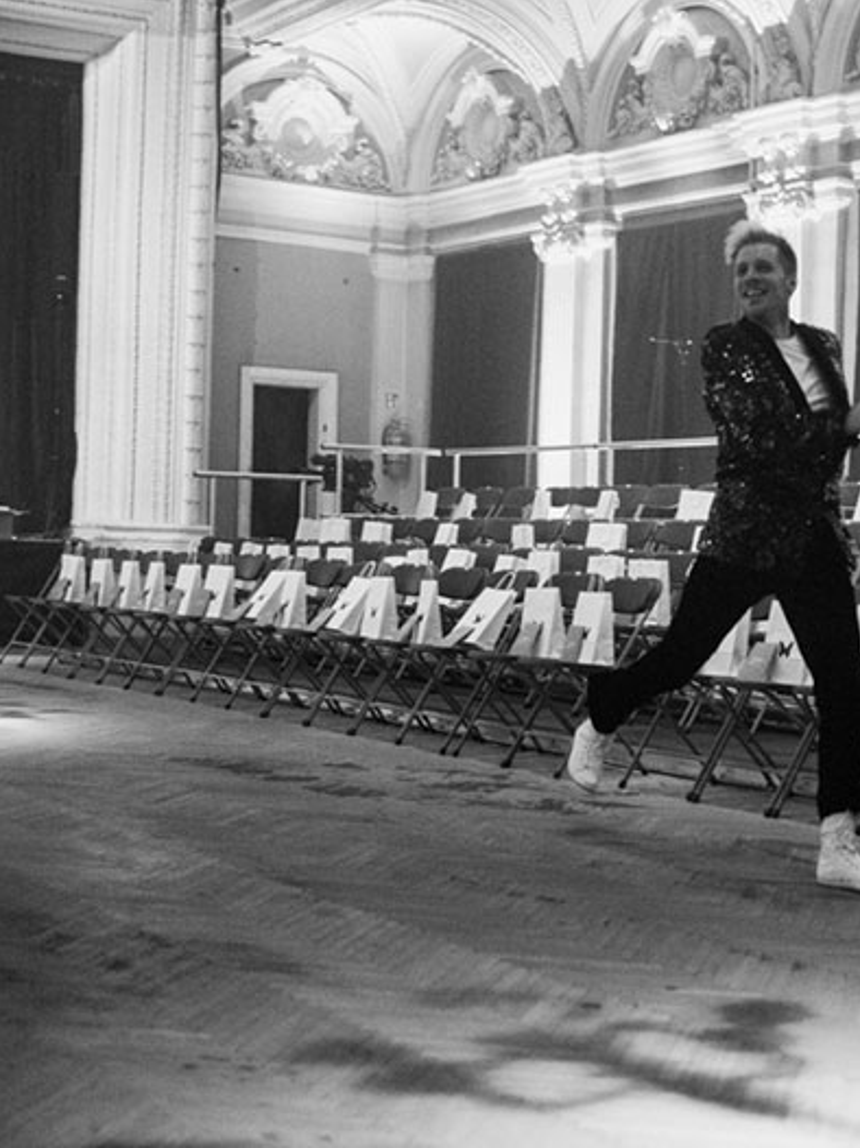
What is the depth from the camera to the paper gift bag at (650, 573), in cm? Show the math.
Edge pixels: (648, 558), (651, 625)
True size parallel to the image plane ≈ 29.9 cm
Size in pixels = √((651 − 648)² + (625 − 558)²) = 67 px
Focal length ≈ 1960 px
Depth = focal length × true size / size in pixels = 1960 × 29.9 / 67 = 874.7 cm
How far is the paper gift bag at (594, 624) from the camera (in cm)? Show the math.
Edge pixels: (591, 591), (591, 665)
True size parallel to the image plane ≈ 28.7 cm
Size in pixels = 665 − 591 = 74 px
Depth = focal length × true size / size in pixels = 1960 × 28.7 / 74 = 760.2 cm
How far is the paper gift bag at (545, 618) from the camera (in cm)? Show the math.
Edge pixels: (543, 586), (543, 658)
True size parallel to the image plane ≈ 28.4 cm
Size in pixels = 658 − 586 = 72 px
Depth = focal length × true size / size in pixels = 1960 × 28.4 / 72 = 773.1 cm
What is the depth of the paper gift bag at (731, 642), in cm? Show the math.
Edge pixels: (749, 613), (707, 676)
True size parallel to the image plane ≈ 27.3 cm
Size in pixels = √((749 − 707)² + (676 − 613)²) = 76 px
Depth = focal length × true size / size in pixels = 1960 × 27.3 / 76 = 704.1 cm
